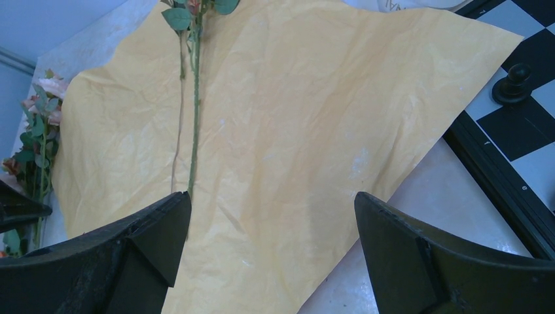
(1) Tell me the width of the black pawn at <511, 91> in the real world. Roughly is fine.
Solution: 3cm
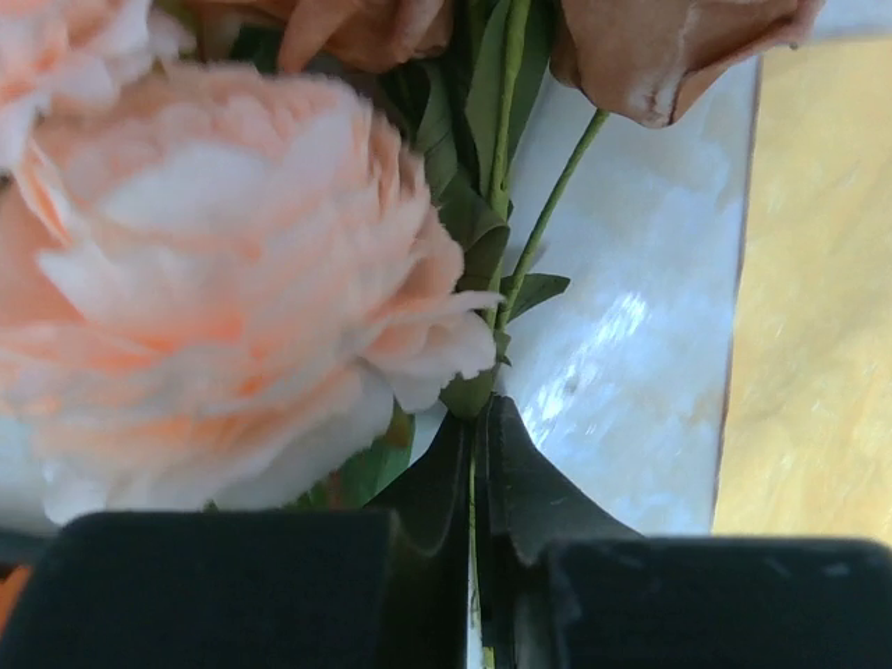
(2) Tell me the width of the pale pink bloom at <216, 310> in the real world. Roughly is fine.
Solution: 7cm
